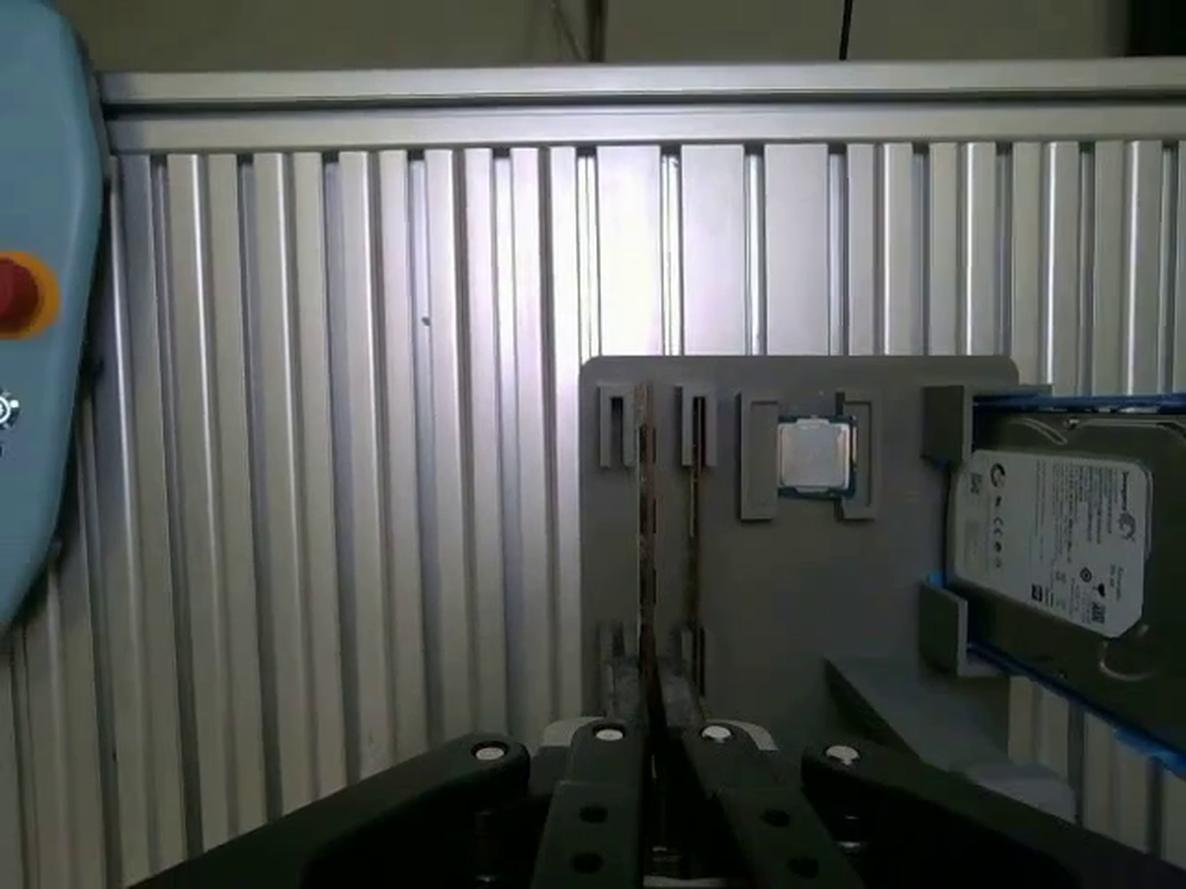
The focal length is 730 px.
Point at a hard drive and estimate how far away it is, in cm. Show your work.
Position in the image: (1068, 495)
Edges: (1066, 400), (1066, 689)
Apparent size = 689 − 400 = 289 px
Real size ≈ 10.3 cm
Distance from the camera = focal length × real size / apparent size = 730 × 10.3 / 289 = 26.0 cm
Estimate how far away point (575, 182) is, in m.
0.340
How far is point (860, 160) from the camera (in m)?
0.340
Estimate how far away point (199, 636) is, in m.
0.347
